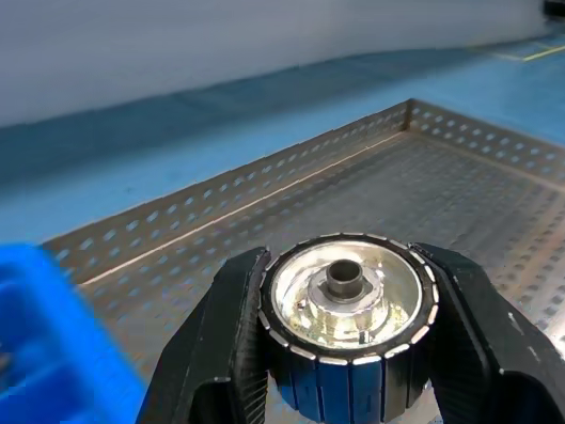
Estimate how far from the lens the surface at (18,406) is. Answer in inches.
6.8 inches.

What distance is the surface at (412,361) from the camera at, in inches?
2.8 inches.

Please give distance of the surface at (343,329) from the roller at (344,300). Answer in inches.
0.2 inches.

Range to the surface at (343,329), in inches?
2.9 inches.

